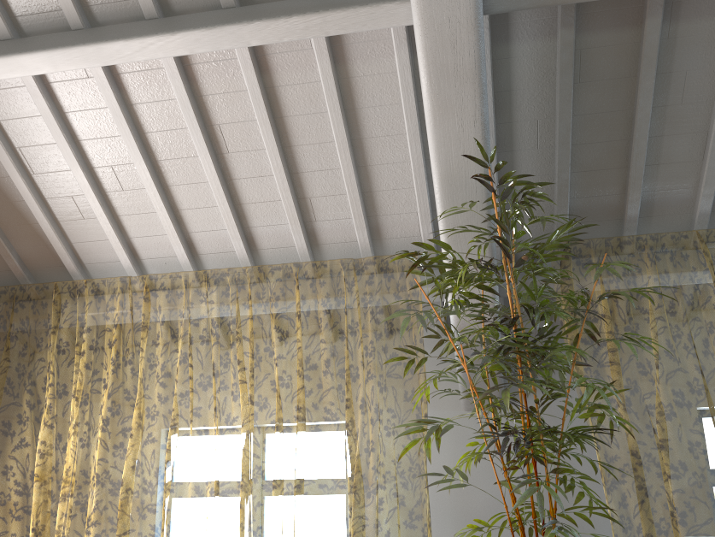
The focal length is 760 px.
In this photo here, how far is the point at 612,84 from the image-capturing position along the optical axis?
421cm

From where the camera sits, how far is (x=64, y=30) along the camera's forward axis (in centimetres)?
419

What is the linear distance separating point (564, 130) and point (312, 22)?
1.58 metres

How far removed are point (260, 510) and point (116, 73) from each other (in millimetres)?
9533

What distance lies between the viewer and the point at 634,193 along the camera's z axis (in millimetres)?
4647

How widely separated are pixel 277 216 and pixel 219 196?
0.41m

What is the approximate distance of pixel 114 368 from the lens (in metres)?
14.2

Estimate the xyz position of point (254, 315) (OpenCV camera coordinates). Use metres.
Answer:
(-1.85, 0.84, 13.55)

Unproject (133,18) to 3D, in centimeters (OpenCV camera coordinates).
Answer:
(-121, -135, 412)

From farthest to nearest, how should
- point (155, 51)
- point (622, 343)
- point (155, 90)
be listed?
1. point (622, 343)
2. point (155, 90)
3. point (155, 51)

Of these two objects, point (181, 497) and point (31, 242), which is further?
point (181, 497)

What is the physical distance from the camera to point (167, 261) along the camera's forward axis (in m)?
5.41

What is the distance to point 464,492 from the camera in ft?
17.4

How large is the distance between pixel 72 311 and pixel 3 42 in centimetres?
1109

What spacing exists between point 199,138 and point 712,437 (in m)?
7.74

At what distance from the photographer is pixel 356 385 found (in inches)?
486

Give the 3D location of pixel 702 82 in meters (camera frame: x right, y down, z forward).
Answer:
(1.88, -1.01, 4.17)

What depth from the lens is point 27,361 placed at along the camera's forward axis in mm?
14414

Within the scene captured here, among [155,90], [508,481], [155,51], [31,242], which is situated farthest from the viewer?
[31,242]

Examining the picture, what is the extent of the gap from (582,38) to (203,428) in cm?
1086

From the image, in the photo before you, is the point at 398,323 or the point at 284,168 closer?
the point at 284,168

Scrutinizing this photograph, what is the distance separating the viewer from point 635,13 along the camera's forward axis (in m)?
3.93

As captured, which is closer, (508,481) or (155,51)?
(508,481)
